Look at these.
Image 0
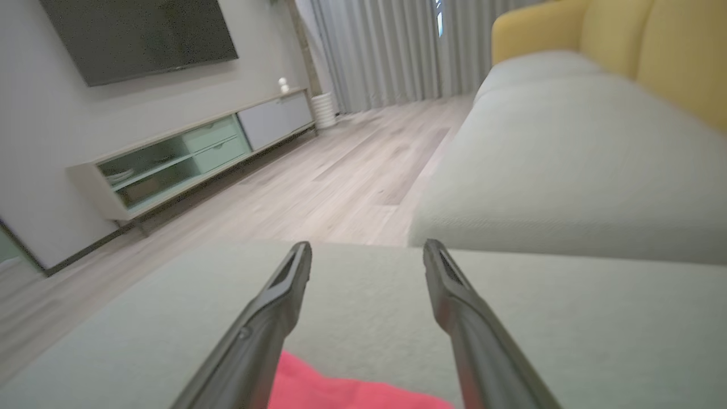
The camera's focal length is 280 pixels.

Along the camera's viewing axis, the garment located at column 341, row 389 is 21 centimeters out.
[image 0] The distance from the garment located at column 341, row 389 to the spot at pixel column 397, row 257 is 19 centimeters.
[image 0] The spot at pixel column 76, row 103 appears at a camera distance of 158 centimeters.
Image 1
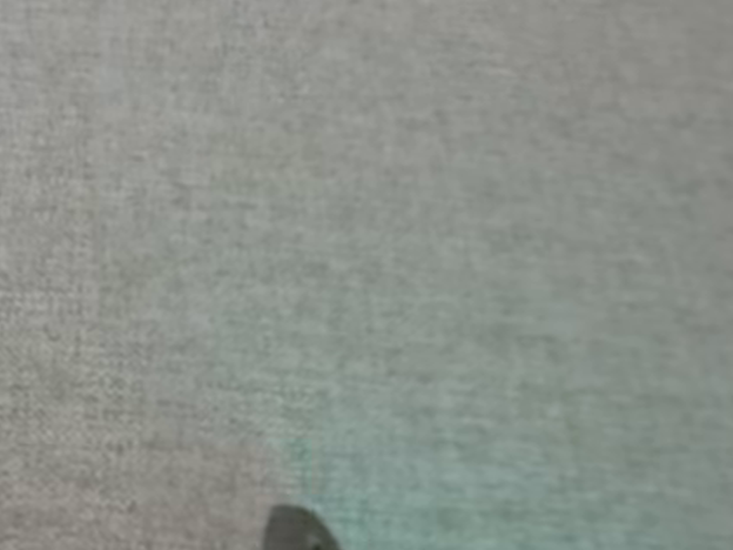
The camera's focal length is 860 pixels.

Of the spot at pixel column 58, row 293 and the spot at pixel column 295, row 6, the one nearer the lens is the spot at pixel column 58, row 293.
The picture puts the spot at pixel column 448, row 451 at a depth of 11 centimeters.
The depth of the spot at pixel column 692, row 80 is 18 centimeters.
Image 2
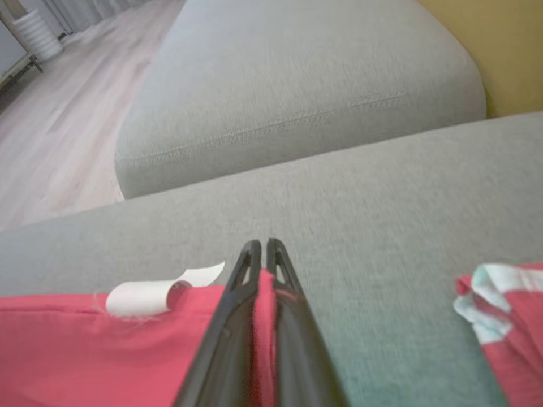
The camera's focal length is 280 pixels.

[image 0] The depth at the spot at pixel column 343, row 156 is 216 centimeters.
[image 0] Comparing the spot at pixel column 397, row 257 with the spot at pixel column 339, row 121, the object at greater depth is the spot at pixel column 339, row 121.
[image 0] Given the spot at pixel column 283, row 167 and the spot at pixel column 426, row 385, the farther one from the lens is the spot at pixel column 283, row 167.
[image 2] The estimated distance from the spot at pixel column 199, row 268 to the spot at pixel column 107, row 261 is 9 centimeters.
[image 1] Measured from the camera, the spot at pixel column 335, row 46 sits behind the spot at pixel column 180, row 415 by 5 centimeters.
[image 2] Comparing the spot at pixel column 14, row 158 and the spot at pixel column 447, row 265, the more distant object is the spot at pixel column 14, row 158.
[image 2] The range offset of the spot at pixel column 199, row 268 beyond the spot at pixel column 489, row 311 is 8 centimeters.
